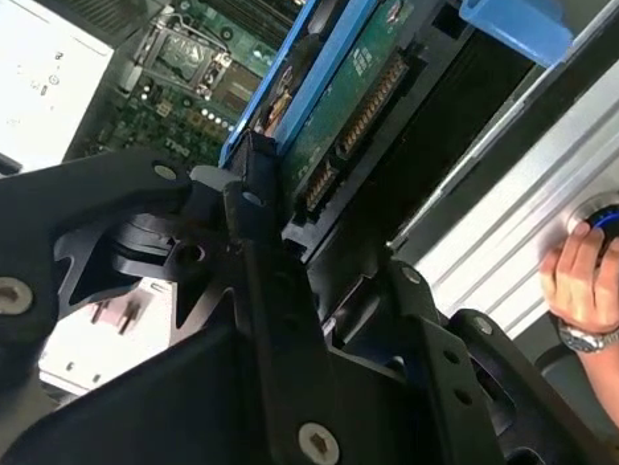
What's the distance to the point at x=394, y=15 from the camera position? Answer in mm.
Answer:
120 millimeters from the camera.
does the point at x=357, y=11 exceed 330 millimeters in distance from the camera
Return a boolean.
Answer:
false
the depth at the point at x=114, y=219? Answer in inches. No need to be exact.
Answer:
Roughly 4 inches from the viewpoint.
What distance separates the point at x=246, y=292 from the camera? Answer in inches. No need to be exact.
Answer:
I'd estimate 3 inches.
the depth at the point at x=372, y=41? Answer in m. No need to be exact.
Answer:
Depth: 0.13 meters.
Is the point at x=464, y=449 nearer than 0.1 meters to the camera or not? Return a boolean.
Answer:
true
